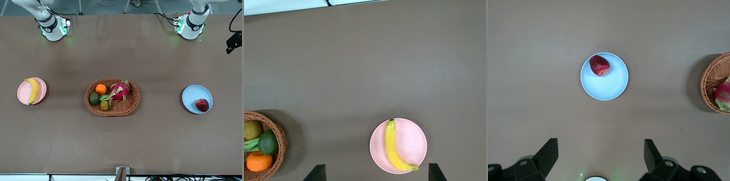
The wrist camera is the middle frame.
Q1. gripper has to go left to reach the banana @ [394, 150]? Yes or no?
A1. no

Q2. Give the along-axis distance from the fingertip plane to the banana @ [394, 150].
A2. 16.6 inches

